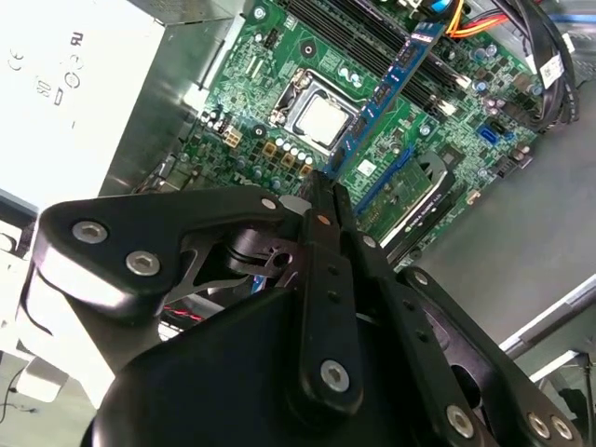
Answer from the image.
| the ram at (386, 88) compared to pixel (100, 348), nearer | pixel (100, 348) |
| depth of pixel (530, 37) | 20.7 cm |
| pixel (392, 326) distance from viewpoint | 8.9 cm |
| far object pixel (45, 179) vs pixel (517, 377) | pixel (45, 179) |
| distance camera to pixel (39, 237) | 7.0 cm |
